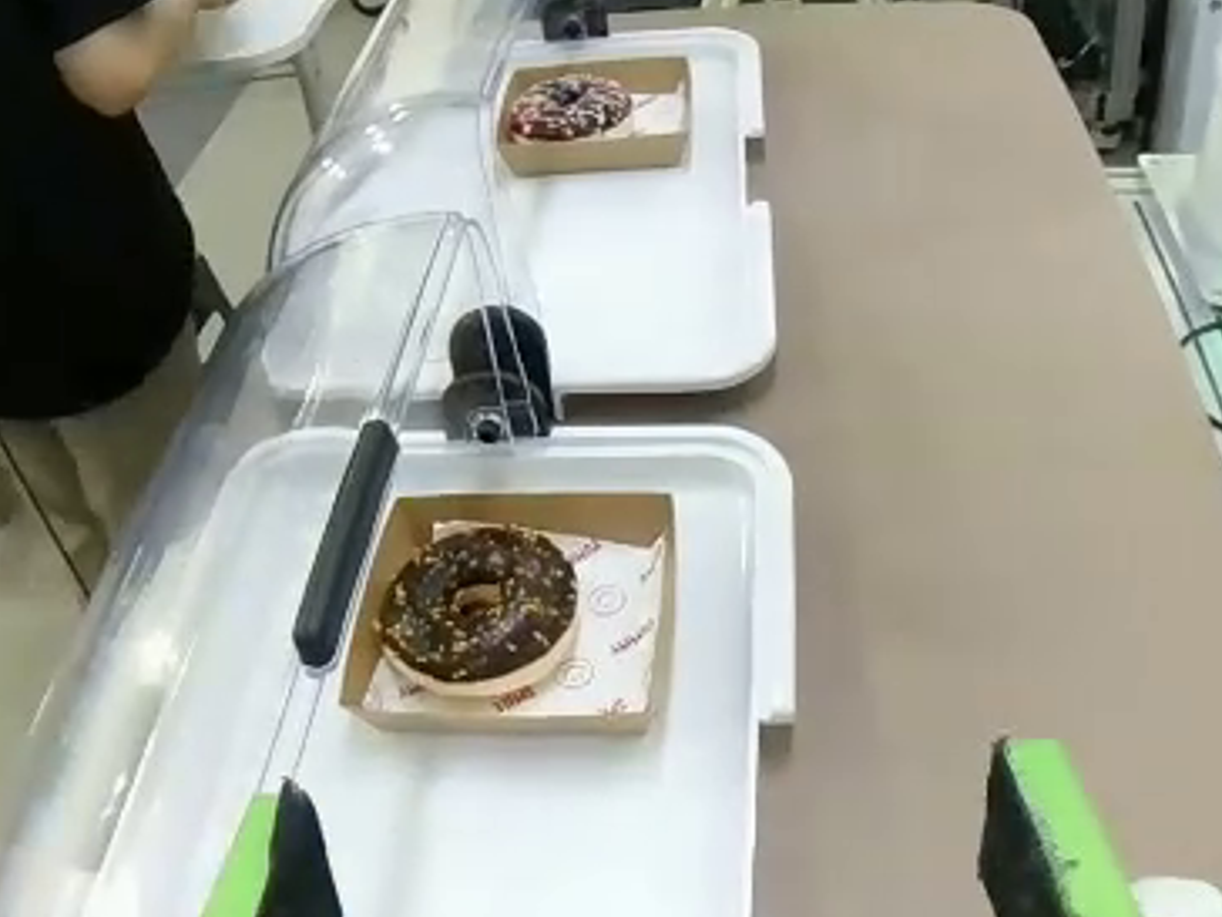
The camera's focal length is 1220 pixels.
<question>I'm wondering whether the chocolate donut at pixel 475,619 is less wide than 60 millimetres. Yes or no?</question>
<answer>No.</answer>
